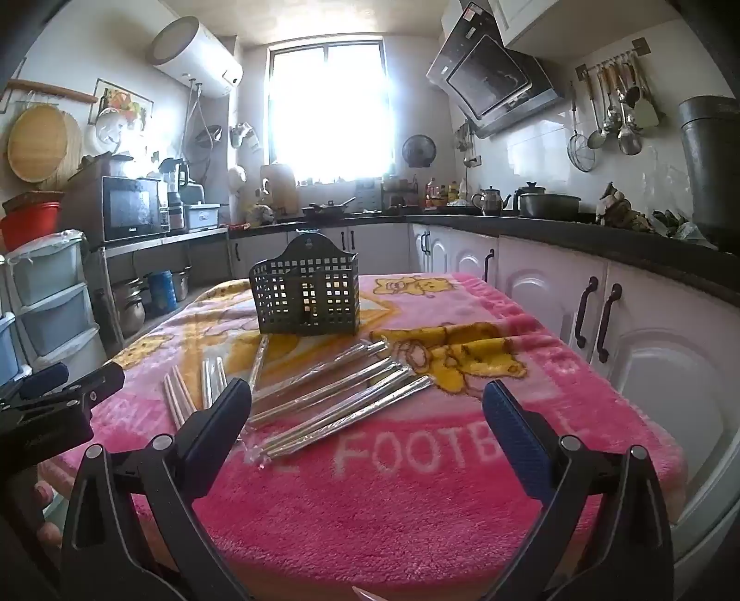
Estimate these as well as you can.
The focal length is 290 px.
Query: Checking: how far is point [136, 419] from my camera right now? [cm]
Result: 23.3
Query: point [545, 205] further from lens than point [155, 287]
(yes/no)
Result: No.
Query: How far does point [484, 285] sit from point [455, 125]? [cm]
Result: 208.4
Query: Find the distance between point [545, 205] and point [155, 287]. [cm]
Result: 169.3
